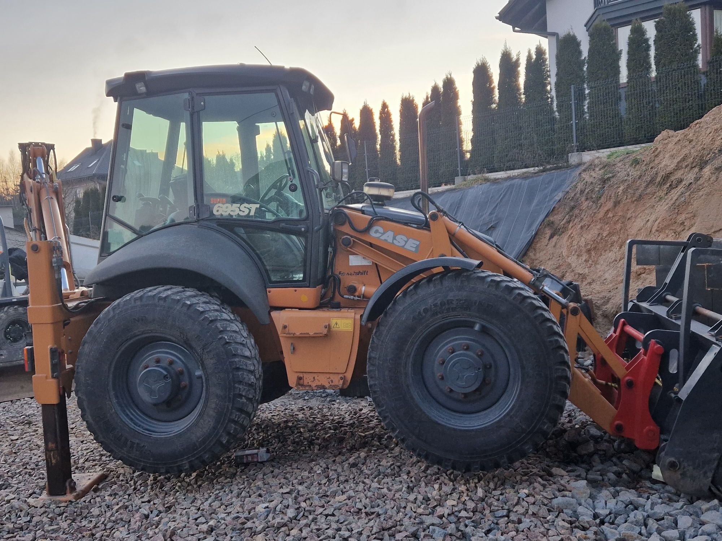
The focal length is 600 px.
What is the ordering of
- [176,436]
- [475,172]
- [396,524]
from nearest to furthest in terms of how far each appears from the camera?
[396,524] < [176,436] < [475,172]

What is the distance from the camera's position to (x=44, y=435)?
149 inches

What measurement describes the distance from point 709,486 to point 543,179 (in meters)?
8.73

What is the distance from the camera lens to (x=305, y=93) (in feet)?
13.7

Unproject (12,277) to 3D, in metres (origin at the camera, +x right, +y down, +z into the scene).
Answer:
(-6.24, 0.13, 10.78)

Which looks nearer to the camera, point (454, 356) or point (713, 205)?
point (454, 356)

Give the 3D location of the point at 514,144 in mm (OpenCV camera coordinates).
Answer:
(3482, -2859, 13695)

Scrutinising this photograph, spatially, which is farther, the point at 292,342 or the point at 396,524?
the point at 292,342

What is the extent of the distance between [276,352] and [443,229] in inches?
55.0

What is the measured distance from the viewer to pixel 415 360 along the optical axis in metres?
3.48

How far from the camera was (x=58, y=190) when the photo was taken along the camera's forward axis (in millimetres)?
8633

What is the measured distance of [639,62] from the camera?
1268cm

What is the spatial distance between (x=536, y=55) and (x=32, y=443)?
44.0 feet

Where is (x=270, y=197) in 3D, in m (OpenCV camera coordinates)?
(-0.60, -0.49, 4.03)

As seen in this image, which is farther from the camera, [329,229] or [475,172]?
[475,172]

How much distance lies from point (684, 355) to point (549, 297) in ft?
2.59

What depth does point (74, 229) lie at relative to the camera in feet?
82.2

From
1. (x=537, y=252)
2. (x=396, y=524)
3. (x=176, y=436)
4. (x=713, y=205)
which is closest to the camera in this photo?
(x=396, y=524)

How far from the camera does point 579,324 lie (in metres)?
3.61

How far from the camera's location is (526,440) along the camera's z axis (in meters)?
3.25

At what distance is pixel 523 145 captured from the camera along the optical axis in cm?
1333

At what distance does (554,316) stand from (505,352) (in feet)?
1.62

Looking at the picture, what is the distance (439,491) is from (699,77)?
10872mm
